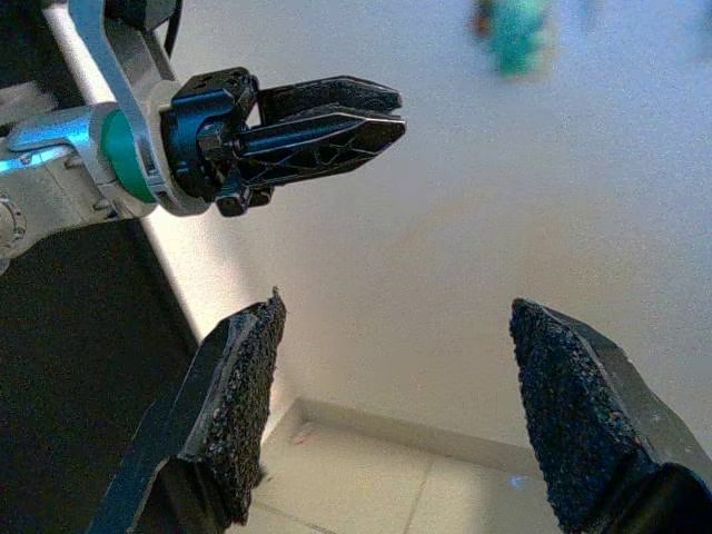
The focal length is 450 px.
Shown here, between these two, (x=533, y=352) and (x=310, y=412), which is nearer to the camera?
(x=533, y=352)

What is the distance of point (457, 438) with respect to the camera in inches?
32.00

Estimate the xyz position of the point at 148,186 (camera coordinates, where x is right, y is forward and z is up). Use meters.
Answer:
(-0.092, 0.200, 0.034)

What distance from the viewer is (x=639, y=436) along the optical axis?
0.222 ft

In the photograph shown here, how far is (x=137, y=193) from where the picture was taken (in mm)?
216

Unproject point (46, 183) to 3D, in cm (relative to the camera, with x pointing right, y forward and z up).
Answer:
(-14.4, 21.0, 3.7)

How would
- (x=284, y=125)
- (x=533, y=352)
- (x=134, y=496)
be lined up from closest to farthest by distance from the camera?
(x=134, y=496), (x=533, y=352), (x=284, y=125)

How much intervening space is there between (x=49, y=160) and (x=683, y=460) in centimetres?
24.5

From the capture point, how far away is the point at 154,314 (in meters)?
0.824

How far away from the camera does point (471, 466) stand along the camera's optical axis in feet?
2.732

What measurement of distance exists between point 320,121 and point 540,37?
42.9 cm

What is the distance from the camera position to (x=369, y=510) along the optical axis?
0.881m

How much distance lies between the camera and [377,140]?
0.189 m

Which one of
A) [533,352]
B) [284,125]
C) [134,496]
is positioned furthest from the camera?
[284,125]

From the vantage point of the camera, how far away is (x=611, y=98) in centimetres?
49.9

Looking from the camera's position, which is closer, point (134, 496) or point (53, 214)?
point (134, 496)

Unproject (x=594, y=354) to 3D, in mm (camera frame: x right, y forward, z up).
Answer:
(45, 84, -17)

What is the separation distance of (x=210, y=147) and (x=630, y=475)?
0.178m

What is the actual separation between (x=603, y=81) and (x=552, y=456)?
0.527 meters

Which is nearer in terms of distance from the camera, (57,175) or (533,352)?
(533,352)

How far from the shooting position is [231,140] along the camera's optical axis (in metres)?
0.192

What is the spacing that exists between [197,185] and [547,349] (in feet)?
0.537

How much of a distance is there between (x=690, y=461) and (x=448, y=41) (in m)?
0.561
